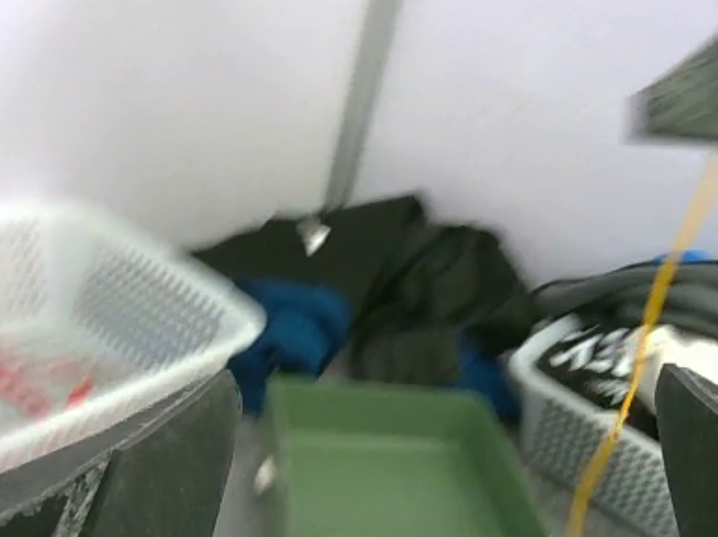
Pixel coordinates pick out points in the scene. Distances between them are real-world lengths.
Input: distance from the spot at (27, 316) to the spot at (459, 470)? Reply in plain English.
Output: Estimated: 41.5 cm.
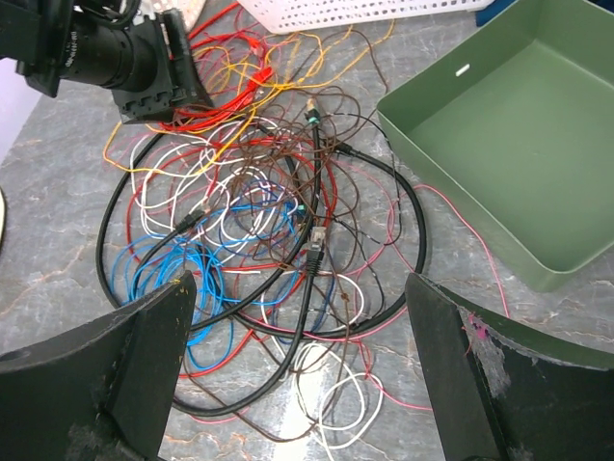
Input: distance from the spot at (96, 433) to the spot at (133, 420)? Reply in plain English.
Output: Estimated: 1.7 cm.
